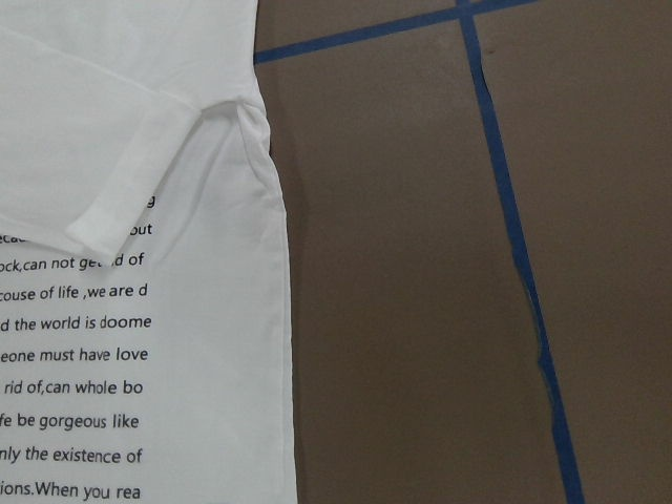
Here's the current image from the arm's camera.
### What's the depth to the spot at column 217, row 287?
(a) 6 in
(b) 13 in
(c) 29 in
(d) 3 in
b

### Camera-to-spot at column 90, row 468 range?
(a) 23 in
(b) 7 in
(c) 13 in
c

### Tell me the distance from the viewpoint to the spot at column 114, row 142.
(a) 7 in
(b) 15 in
b

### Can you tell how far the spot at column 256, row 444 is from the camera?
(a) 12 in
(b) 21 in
a

